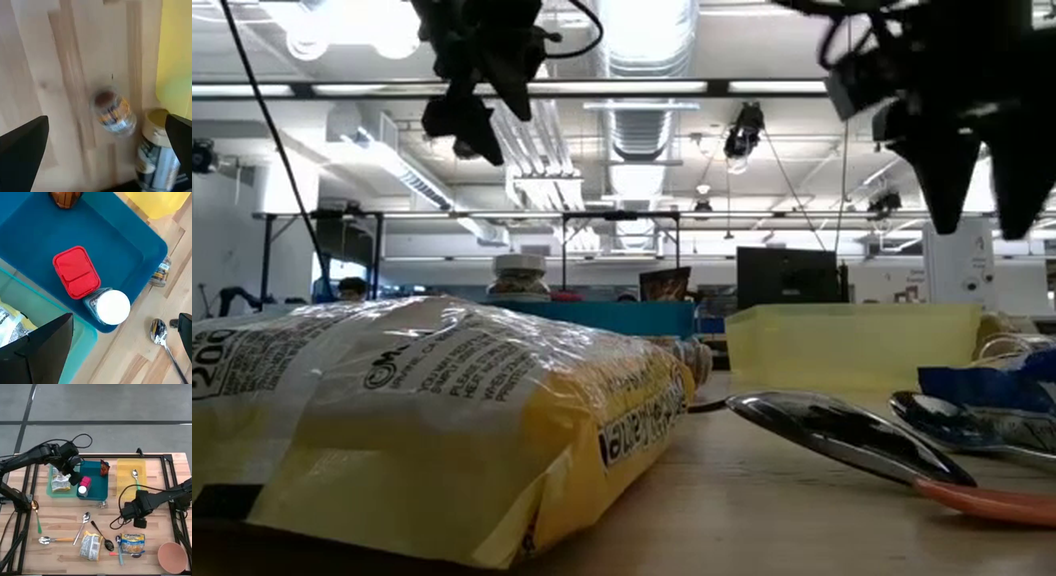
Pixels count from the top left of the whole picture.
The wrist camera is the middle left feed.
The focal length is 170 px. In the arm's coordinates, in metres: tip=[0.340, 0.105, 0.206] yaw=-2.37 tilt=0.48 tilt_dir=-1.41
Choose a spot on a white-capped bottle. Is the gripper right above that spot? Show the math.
White-capped bottle: pixel (110, 306)
Going straight down, the gripper lands at: (94, 308)
Offset right in the picture: about 0.019 m
Offset up in the picture: about 0.002 m
Picture right, in the arm's axes = (cos(yaw), sin(yaw)) = (cos(-2.37), sin(-2.37)) = (-0.717, -0.697)
Picture up, in the arm's axes = (-sin(yaw), cos(yaw)) = (0.697, -0.717)
Move = offset right * picture right + offset up * picture up = 0.019 * (-0.717, -0.697) + 0.002 * (0.697, -0.717) = (-0.012, -0.015) m
Goal = tip + move = (0.340, 0.105) + (-0.012, -0.015) = (0.328, 0.090) m
Length of the move = sqrt((-0.012)^2 + (-0.015)^2) = 0.019 m
Lined up (within 0.02 m)? 0.019 < 0.02, so yes
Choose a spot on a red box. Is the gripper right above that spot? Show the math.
Red box: pixel (76, 272)
Going straight down, the gripper lands at: (94, 308)
Offset right in the picture: about -0.020 m
Offset up in the picture: about 0.048 m
Picture right, in the arm's axes = (cos(yaw), sin(yaw)) = (cos(-2.37), sin(-2.37)) = (-0.717, -0.697)
Picture up, in the arm's axes = (-sin(yaw), cos(yaw)) = (0.697, -0.717)
Move = offset right * picture right + offset up * picture up = -0.020 * (-0.717, -0.697) + 0.048 * (0.697, -0.717) = (0.048, -0.020) m
Goal = tip + move = (0.340, 0.105) + (0.048, -0.020) = (0.388, 0.085) m
Length of the move = sqrt(0.048^2 + (-0.020)^2) = 0.052 m
Lined up (within 0.02 m)? 0.052 >= 0.02, so no
